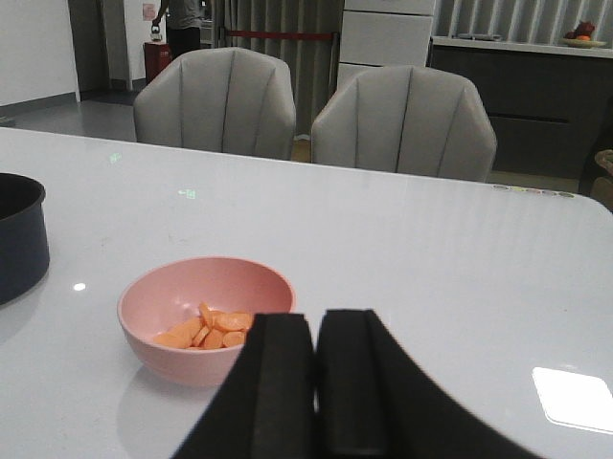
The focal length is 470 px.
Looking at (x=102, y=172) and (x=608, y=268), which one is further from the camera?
(x=102, y=172)

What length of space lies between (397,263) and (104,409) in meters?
0.356

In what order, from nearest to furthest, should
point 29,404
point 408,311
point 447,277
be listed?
1. point 29,404
2. point 408,311
3. point 447,277

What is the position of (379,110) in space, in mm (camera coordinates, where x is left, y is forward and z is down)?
(-210, 1298, -297)

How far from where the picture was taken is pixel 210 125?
4.654 ft

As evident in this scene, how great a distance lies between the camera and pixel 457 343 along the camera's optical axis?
0.436 meters

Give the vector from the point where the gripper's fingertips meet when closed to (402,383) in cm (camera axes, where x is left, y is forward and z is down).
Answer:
(-1.4, -3.4, -0.3)

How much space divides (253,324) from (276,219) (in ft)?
1.871

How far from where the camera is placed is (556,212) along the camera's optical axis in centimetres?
78.2

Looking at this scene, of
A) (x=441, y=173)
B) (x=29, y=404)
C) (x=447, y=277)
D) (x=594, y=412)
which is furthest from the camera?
(x=441, y=173)

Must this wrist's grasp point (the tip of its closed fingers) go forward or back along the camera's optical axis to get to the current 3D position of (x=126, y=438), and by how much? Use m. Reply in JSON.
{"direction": "forward", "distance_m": 0.200}

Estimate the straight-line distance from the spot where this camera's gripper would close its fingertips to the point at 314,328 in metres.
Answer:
0.333

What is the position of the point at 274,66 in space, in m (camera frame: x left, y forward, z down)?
(0.084, 1.363, -0.439)

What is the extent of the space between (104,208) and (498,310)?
1.711ft

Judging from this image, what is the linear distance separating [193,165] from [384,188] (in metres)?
0.355

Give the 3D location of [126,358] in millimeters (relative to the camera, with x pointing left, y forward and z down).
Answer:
(145, 390, 115)

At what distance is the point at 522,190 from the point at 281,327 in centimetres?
88.3

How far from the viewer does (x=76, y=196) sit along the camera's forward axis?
0.702 meters

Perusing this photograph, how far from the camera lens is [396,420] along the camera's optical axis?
0.074 meters

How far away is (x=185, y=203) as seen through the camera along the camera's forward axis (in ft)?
2.324

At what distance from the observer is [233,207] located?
27.77 inches

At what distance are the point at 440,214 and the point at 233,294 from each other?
412mm

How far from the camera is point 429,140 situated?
4.171 ft

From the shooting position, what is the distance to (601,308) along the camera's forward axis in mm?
511

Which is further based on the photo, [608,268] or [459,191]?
[459,191]

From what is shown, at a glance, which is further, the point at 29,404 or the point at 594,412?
the point at 594,412

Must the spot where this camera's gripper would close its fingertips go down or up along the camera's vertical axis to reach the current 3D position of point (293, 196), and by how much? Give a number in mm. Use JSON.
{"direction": "up", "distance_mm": 68}
